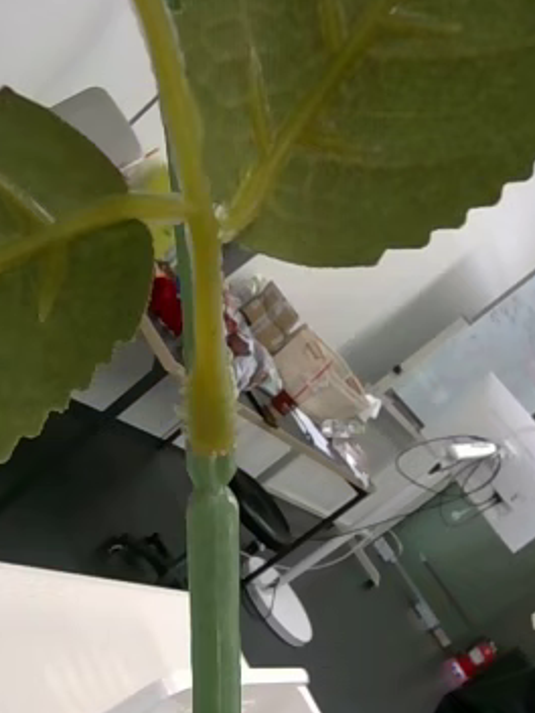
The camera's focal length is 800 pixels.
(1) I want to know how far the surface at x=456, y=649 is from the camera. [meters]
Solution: ~5.855m
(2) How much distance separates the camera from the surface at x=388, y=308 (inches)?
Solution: ~150.9in
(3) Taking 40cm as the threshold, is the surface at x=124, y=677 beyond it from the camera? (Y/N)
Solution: Y
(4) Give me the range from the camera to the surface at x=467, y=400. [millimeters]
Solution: ~3744mm
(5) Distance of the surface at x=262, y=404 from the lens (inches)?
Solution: ~91.4in
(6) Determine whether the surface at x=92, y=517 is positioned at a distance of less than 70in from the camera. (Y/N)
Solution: N
